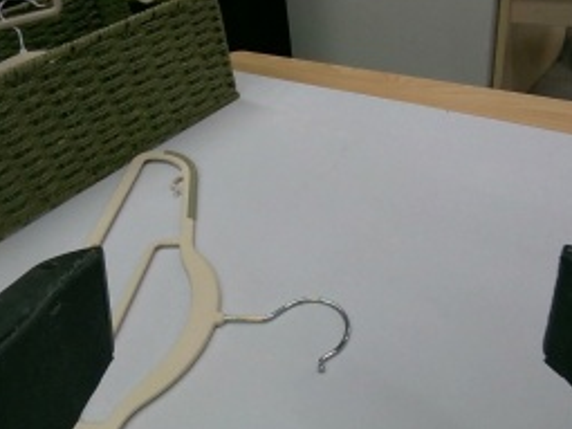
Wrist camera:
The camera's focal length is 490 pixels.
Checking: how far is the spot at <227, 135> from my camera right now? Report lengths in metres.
0.492m.
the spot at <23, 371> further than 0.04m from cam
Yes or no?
Yes.
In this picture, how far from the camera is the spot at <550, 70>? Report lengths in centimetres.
179.2cm.
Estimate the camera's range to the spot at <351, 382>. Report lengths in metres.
0.249m.
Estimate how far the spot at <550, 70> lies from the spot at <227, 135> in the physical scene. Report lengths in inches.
67.4in.
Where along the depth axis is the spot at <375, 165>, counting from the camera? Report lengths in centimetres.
40.6cm.
